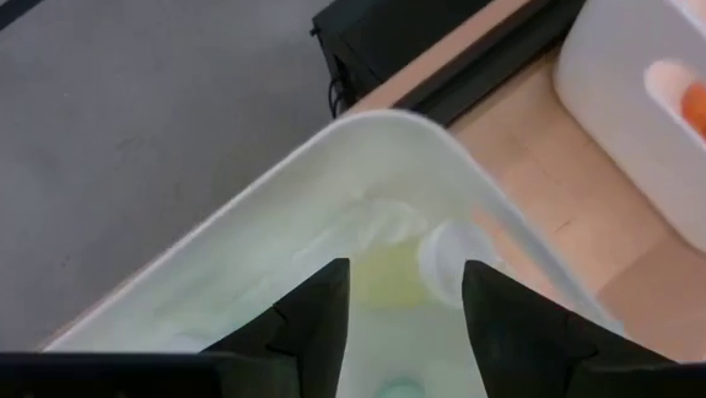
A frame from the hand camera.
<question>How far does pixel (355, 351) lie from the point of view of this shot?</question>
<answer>around 17.3 centimeters</answer>
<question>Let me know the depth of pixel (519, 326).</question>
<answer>around 6.9 centimeters</answer>
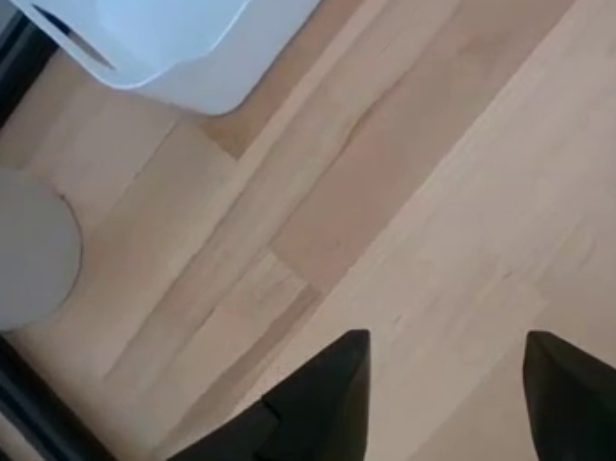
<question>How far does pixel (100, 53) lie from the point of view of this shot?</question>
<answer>around 33.2 centimeters</answer>
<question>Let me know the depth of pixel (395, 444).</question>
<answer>around 30.5 centimeters</answer>
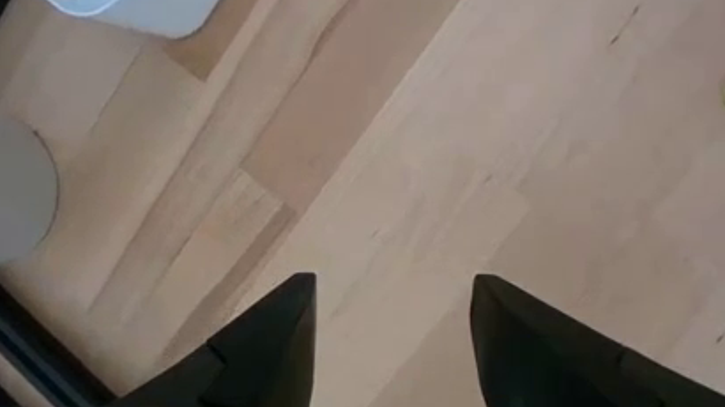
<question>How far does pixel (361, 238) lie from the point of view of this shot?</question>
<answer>around 31.6 centimeters</answer>
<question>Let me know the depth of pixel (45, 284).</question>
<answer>around 35.8 centimeters</answer>
